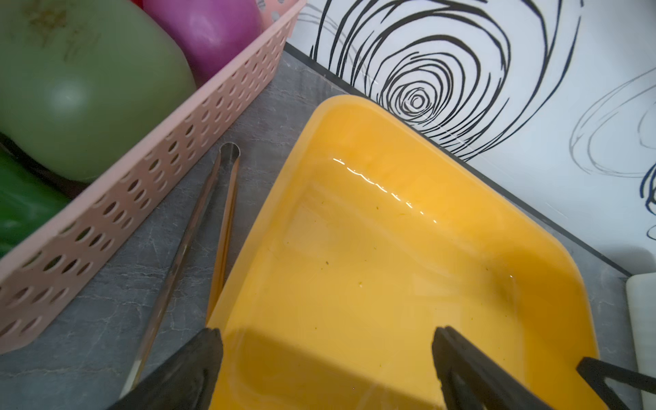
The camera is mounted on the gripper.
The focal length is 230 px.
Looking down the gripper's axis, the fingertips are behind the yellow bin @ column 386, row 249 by 136 millimeters.
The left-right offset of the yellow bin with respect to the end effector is 65 millimeters to the right.
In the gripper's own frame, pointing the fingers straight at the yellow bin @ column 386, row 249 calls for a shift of 65 millimeters to the right and 60 millimeters down.
